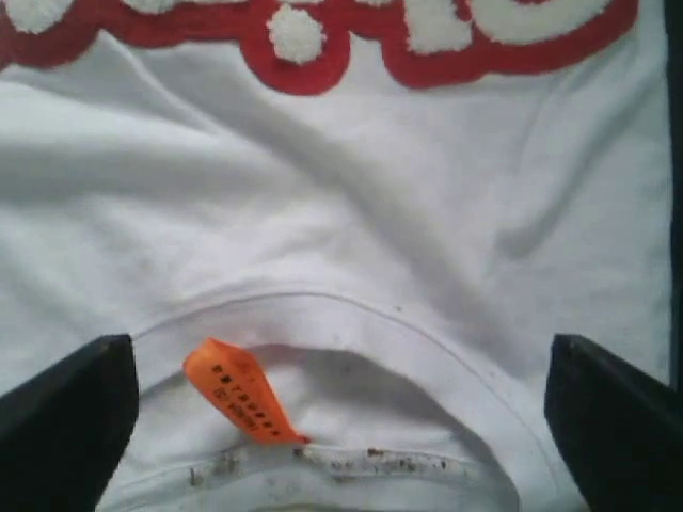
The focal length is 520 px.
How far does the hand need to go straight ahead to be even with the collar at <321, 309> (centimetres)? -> 6.1
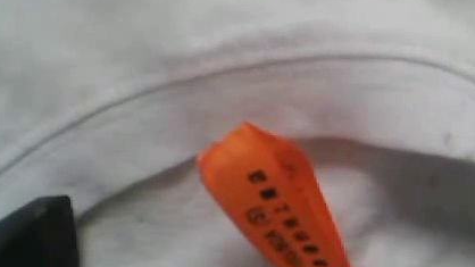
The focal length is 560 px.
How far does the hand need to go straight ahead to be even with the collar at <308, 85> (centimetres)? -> 0.7
